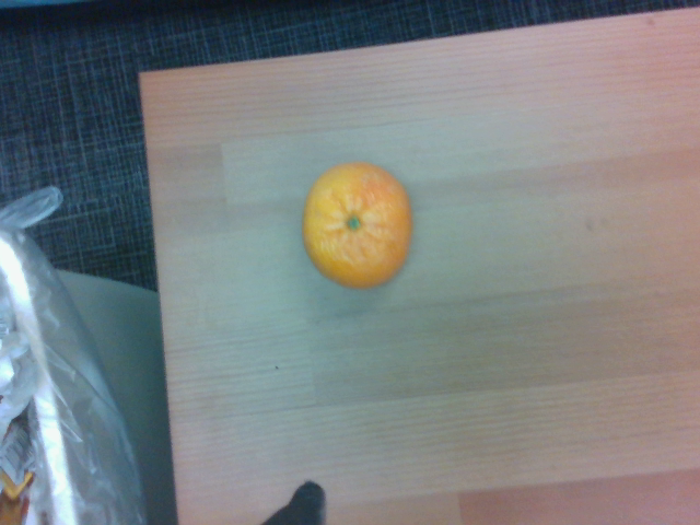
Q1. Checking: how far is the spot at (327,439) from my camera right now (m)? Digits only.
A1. 0.305

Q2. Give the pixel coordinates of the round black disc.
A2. can't see any round black disc

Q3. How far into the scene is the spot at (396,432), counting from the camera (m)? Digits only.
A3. 0.305

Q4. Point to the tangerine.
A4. (357,226)

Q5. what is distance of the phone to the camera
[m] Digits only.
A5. not in this picture

